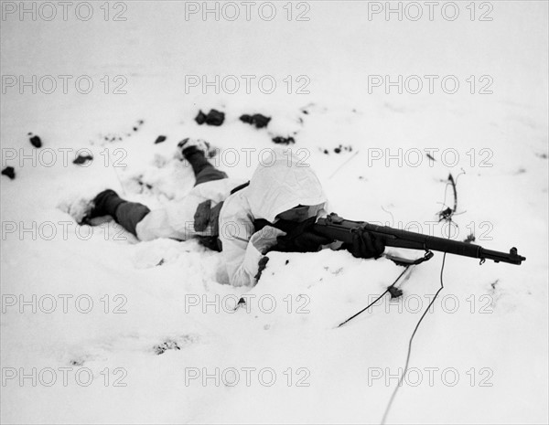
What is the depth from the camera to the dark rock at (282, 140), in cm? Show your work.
Opposite edges: (271, 140), (295, 140)
Real span across the view ≈ 17.8 cm
Apparent span = 295 - 271 = 24 px
Focal length ≈ 550 px
Distance from the camera = focal length × real span / apparent span = 550 × 17.8 / 24 = 407.9 cm
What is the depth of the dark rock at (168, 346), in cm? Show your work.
Opposite edges: (153, 349), (178, 343)
Real span across the view ≈ 11.7 cm
Apparent span = √((178 - 153)² + (349 - 343)²) = 26 px
Distance from the camera = focal length × real span / apparent span = 550 × 11.7 / 26 = 247.5 cm
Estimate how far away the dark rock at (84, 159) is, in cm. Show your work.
Opposite edges: (72, 163), (92, 155)
Real span across the view ≈ 15.7 cm
Apparent span = √((92 - 72)² + (163 - 155)²) = 22 px
Distance from the camera = focal length × real span / apparent span = 550 × 15.7 / 22 = 392.5 cm
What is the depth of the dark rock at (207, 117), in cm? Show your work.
Opposite edges: (195, 115), (225, 118)
Real span across the view ≈ 23.7 cm
Apparent span = √((225 - 195)² + (118 - 115)²) = 30 px
Distance from the camera = focal length × real span / apparent span = 550 × 23.7 / 30 = 434.5 cm
